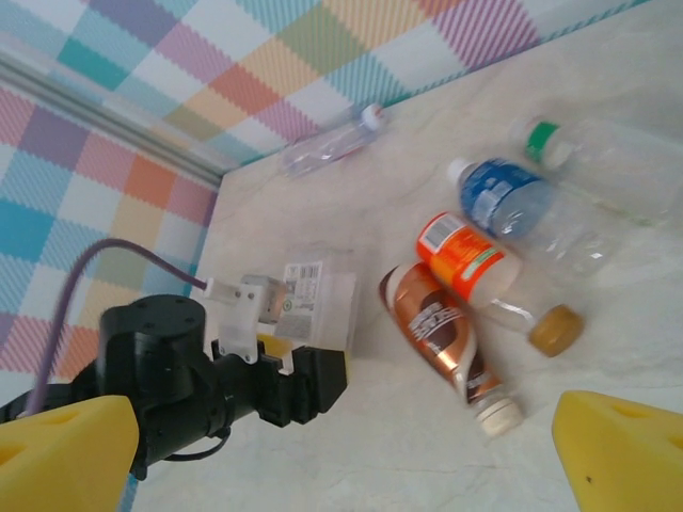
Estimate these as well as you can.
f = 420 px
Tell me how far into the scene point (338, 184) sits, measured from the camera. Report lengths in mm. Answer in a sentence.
The distance between the lens and point (338, 184) is 609 millimeters.

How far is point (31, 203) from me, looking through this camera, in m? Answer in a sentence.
From where the picture was taken, point (31, 203) is about 0.699 meters away.

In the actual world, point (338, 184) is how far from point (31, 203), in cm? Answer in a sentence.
The real-world distance between point (338, 184) and point (31, 203) is approximately 52.5 centimeters.

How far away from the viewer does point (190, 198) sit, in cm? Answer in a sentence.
The distance from the camera to point (190, 198) is 90.6 centimeters.

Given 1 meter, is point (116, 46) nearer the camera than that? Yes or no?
yes

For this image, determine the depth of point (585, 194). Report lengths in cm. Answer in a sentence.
Point (585, 194) sits 35.4 centimeters from the camera.

